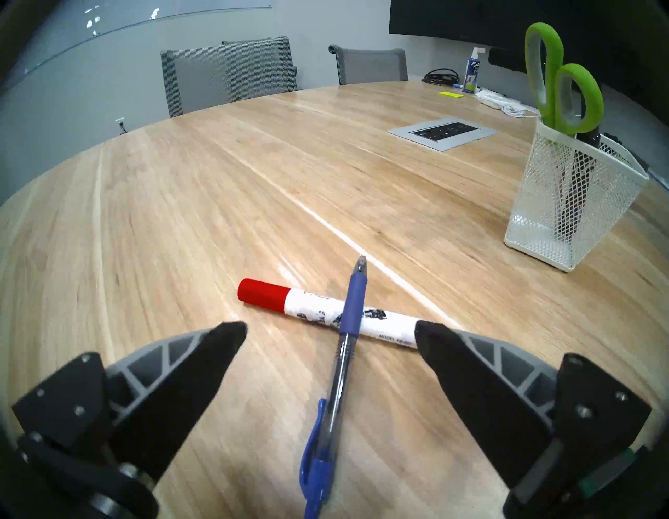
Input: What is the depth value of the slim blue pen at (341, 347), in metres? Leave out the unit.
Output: 0.130
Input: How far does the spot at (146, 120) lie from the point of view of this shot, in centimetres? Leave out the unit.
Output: 176.8
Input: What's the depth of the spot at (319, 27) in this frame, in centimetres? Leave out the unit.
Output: 160.9
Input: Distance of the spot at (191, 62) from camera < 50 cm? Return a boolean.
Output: False
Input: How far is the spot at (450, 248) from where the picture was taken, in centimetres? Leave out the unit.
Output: 22.2
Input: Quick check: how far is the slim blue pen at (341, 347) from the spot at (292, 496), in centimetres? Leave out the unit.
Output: 7.4
